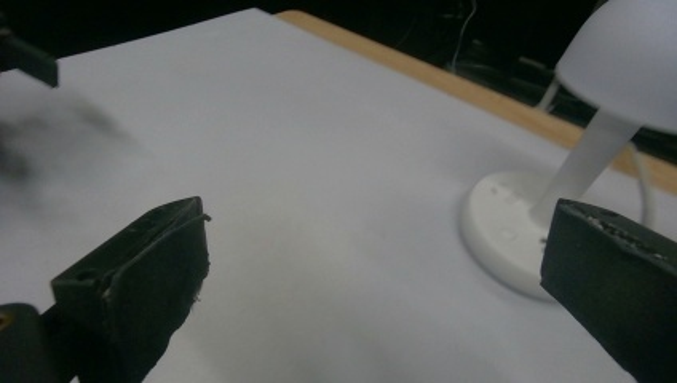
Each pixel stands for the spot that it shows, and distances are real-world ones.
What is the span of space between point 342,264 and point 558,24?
1866 mm

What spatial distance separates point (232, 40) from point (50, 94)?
0.805ft

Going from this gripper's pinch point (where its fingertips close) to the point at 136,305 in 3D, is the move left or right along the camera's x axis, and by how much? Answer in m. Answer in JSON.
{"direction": "left", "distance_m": 0.045}

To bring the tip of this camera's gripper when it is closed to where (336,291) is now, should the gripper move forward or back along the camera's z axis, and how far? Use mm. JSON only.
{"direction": "forward", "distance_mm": 139}

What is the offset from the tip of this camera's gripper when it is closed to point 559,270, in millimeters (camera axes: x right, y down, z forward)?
(44, 13, -30)

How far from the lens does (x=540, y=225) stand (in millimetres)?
267

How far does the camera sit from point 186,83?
43.2 centimetres

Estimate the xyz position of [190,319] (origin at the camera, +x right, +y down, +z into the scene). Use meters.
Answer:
(-0.097, 0.085, 0.229)

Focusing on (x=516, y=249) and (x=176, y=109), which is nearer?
(x=516, y=249)

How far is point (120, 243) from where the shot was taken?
66 mm

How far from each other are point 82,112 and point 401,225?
36.1 cm

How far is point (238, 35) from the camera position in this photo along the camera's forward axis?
540mm

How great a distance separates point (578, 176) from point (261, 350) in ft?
0.78

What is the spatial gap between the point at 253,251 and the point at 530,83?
1948 mm

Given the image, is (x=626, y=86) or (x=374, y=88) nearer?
(x=626, y=86)

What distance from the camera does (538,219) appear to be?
267mm

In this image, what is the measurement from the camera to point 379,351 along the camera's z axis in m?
0.22

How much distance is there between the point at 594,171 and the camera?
0.743 feet

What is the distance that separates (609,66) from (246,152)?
0.29 m

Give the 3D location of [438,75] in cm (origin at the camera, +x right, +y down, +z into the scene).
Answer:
(15.6, -17.9, 53.7)

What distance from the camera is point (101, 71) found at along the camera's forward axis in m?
0.44

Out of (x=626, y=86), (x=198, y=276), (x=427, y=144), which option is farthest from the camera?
(x=427, y=144)

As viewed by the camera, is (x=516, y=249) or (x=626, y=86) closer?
(x=626, y=86)

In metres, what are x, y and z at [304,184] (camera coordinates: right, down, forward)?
(-0.032, -0.006, 0.325)

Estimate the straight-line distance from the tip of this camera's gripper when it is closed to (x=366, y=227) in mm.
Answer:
185

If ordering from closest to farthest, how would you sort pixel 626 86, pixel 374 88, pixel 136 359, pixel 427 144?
pixel 136 359 → pixel 626 86 → pixel 427 144 → pixel 374 88

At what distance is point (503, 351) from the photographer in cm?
22.9
